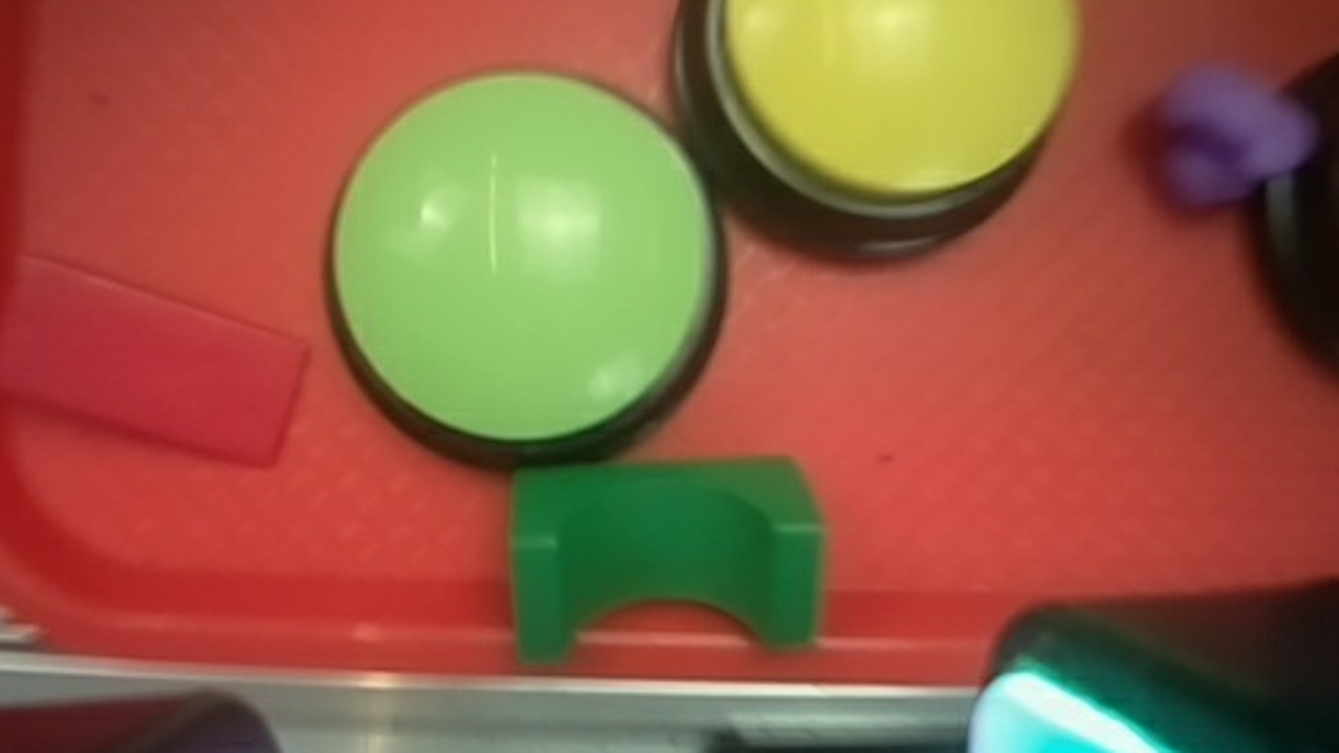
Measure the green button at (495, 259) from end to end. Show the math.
Real size ≈ 7.4 cm
Edges: (334, 259), (716, 259)
Size in pixels = 716 - 334 = 382 px
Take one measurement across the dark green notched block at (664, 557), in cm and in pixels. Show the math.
Real size ≈ 5.9 cm
Edges: (513, 566), (823, 549)
Size in pixels = √((823 - 513)² + (566 - 549)²) = 310 px
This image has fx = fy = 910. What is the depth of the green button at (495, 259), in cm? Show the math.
Depth = focal length × real size / size in pixels = 910 × 7.4 / 382 = 17.6 cm
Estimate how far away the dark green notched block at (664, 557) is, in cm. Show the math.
Depth = focal length × real size / size in pixels = 910 × 5.9 / 310 = 17.3 cm
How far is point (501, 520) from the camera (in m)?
0.205
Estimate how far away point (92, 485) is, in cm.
19.9
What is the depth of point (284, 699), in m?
0.193
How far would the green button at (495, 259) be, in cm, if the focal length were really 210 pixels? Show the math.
Depth = focal length × real size / size in pixels = 210 × 7.4 / 382 = 4.1 cm
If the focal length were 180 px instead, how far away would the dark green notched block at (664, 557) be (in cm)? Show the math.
Depth = focal length × real size / size in pixels = 180 × 5.9 / 310 = 3.4 cm
